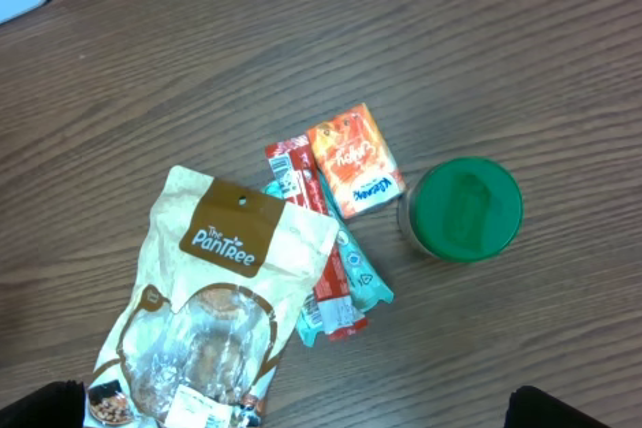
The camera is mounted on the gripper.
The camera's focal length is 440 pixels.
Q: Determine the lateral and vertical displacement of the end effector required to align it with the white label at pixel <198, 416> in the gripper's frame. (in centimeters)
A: To line the gripper up with the white label at pixel <198, 416> in its own frame, it should move 7.9 cm to the left and 19.9 cm down.
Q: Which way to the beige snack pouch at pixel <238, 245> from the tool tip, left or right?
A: The beige snack pouch at pixel <238, 245>? left.
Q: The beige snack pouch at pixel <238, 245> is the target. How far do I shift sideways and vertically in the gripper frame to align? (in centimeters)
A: It's 4.7 cm to the left and 7.2 cm down in the gripper's frame.
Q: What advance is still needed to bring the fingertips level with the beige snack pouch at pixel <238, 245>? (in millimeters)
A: Roughly 239 mm.
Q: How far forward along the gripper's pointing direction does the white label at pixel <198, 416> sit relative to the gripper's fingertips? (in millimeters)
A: Around 190 mm forward.
